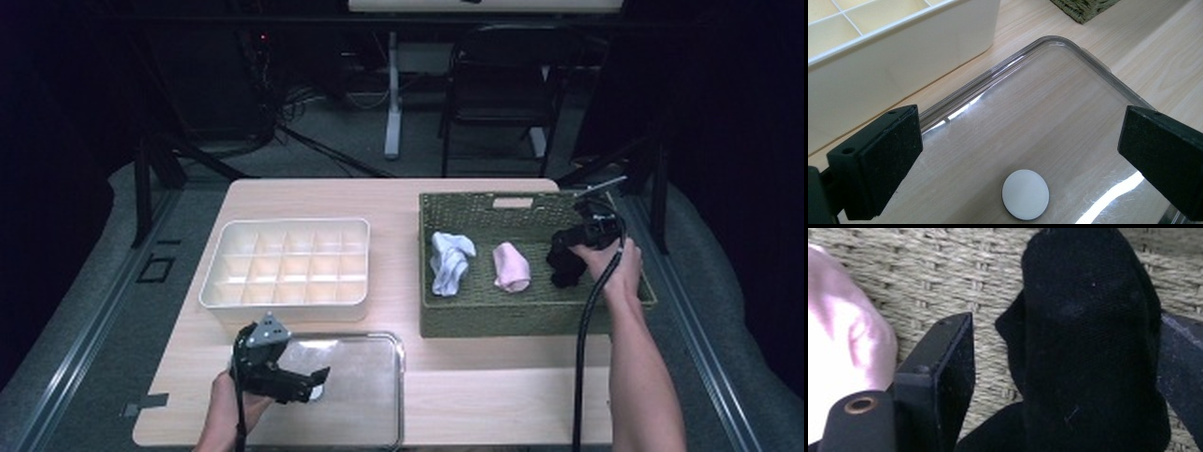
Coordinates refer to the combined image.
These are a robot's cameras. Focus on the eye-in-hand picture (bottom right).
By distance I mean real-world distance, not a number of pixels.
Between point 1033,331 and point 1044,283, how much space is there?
1.6 cm

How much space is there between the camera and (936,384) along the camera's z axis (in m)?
0.07

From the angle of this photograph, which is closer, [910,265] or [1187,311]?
[1187,311]

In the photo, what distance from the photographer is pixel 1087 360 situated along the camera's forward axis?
0.10 meters

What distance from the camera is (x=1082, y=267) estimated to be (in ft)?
0.34

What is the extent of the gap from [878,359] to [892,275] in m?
0.05

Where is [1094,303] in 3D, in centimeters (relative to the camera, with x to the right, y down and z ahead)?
(2.7, -1.1, 10.3)

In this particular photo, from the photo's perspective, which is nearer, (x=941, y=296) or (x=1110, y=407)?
(x=1110, y=407)

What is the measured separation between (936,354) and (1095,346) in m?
0.05

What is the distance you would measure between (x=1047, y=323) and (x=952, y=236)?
9.3 cm

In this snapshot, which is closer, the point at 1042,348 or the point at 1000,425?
the point at 1042,348

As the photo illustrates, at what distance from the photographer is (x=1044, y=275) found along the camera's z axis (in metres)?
0.11

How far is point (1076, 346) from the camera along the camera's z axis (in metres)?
0.10

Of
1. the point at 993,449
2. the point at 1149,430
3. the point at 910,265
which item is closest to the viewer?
the point at 1149,430

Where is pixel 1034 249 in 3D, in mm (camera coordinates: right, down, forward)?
(10, -30, 114)

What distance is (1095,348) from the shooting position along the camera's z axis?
0.10 meters

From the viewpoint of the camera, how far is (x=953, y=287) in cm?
17.6

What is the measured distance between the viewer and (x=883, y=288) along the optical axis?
180 millimetres

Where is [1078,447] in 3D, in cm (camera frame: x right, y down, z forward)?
(2.1, 3.1, 10.3)

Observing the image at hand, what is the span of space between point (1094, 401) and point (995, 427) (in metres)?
0.05

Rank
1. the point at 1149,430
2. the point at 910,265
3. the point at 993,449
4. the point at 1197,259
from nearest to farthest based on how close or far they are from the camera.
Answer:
the point at 1149,430, the point at 993,449, the point at 1197,259, the point at 910,265

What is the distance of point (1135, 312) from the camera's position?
0.337 ft

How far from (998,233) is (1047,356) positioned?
90 mm
